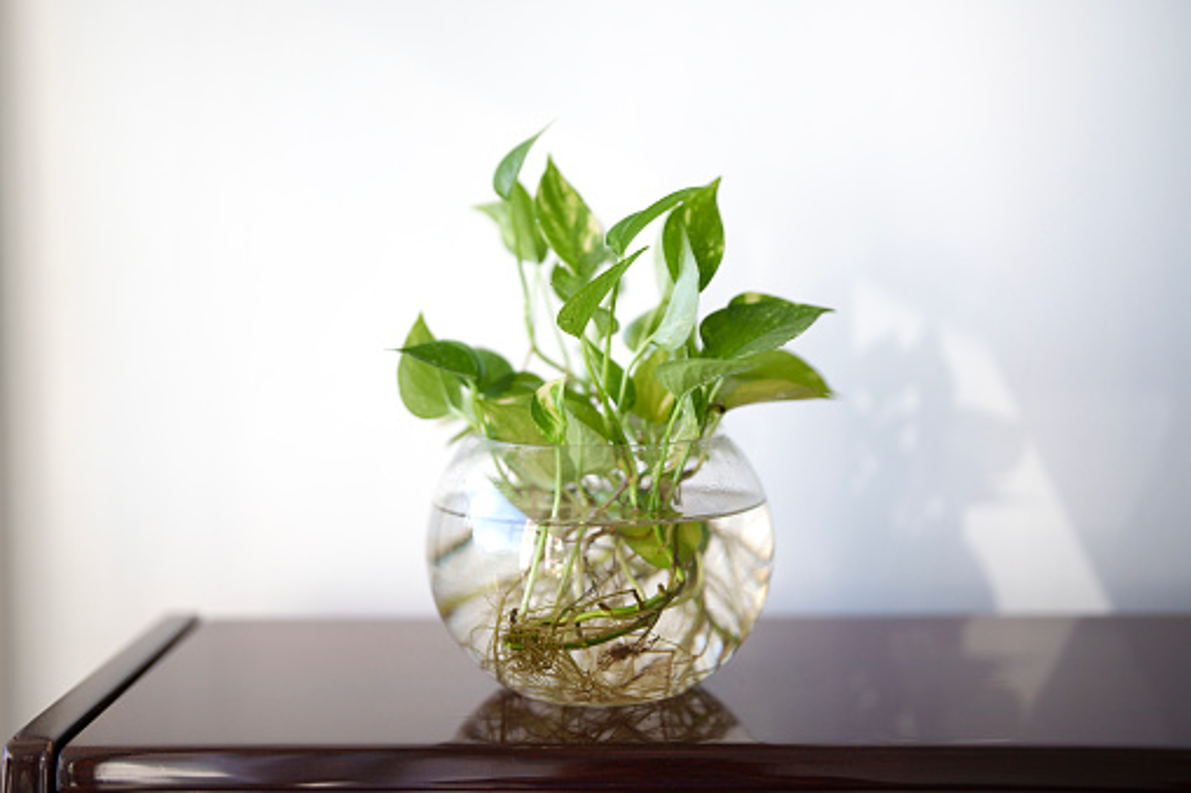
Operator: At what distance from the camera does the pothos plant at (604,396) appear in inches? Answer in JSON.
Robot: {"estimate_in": 28.1}
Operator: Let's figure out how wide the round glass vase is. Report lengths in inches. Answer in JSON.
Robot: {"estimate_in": 5.9}
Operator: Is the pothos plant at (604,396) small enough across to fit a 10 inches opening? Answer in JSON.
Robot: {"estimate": true}
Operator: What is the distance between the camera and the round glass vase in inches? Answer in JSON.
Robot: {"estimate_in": 27.5}
